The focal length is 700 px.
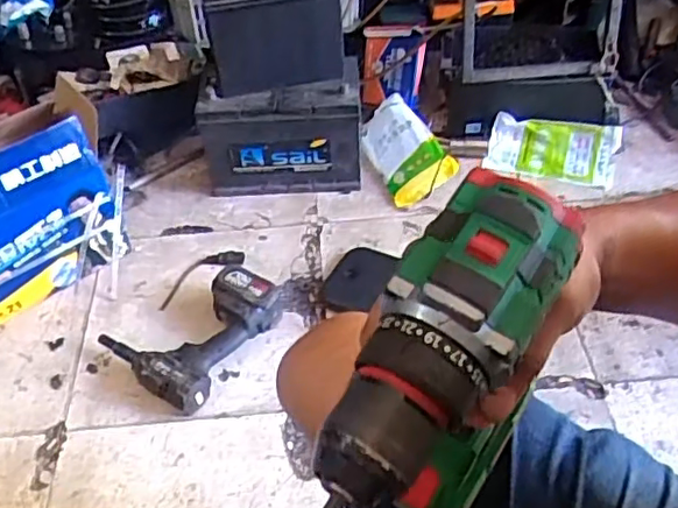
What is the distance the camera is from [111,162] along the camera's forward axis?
1376mm

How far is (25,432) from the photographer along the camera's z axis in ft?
3.447

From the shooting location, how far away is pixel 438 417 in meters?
0.253

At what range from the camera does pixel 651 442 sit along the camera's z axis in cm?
100.3

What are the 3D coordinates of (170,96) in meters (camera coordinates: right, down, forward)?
(-0.339, -0.317, 1.414)

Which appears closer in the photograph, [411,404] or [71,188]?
[411,404]

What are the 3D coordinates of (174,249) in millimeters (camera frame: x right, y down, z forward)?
(-307, -8, 1308)

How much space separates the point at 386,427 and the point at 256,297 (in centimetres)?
88.2

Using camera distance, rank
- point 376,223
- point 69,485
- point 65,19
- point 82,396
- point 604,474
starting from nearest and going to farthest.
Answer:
point 604,474, point 69,485, point 82,396, point 376,223, point 65,19

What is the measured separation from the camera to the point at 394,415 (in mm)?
252

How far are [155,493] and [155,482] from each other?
1.6 centimetres

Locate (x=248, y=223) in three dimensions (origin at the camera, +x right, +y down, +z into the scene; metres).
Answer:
(-0.172, -0.059, 1.339)

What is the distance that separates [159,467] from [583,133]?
1029mm

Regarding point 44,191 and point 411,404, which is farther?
point 44,191

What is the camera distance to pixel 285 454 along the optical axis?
1.001 m

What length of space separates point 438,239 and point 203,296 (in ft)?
3.168

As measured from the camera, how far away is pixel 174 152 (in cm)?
146.2

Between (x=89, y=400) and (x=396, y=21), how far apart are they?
3.390ft

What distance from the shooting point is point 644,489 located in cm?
51.4

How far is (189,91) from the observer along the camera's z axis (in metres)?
1.431

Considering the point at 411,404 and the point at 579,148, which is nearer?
the point at 411,404

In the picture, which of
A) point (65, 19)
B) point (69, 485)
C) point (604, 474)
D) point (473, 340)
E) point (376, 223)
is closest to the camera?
point (473, 340)

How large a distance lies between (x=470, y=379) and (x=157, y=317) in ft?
3.282
